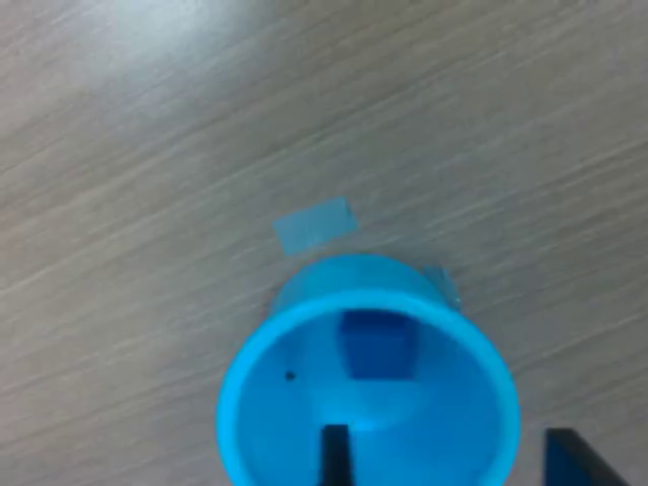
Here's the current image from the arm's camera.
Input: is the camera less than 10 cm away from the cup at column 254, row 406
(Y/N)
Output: N
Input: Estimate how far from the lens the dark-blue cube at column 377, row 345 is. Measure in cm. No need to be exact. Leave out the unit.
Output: 24
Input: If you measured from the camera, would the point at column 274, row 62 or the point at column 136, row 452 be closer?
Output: point at column 274, row 62
